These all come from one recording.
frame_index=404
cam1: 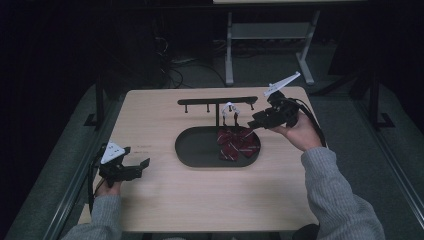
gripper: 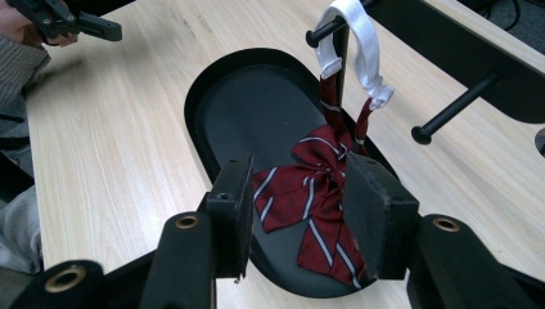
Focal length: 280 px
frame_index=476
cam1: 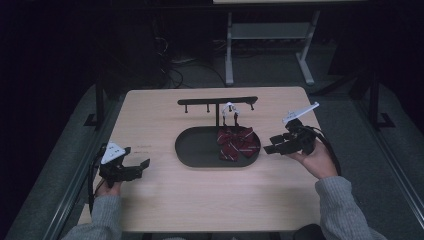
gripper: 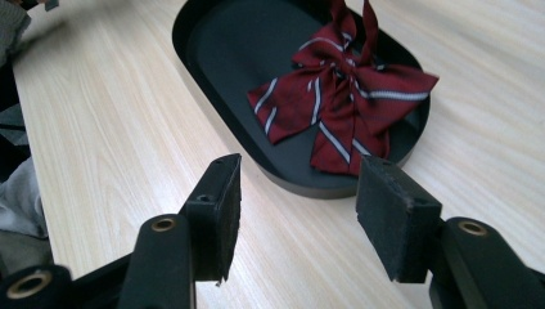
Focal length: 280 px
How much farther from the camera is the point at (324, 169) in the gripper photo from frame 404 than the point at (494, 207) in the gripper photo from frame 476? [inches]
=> 3.1
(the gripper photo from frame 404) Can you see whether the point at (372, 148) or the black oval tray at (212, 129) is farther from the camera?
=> black oval tray at (212, 129)
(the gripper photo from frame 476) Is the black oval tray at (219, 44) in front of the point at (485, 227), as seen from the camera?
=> no
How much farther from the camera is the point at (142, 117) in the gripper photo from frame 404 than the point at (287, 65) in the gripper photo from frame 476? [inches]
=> 3.3
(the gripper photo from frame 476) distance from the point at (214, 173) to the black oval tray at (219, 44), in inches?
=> 10.6
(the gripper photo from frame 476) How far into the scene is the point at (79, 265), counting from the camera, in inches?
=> 9.5
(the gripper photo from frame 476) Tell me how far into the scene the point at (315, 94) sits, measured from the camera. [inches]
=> 9.9
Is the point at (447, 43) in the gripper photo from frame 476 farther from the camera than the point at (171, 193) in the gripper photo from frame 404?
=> no
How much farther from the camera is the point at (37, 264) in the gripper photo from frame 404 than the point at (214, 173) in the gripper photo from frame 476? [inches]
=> 10.6
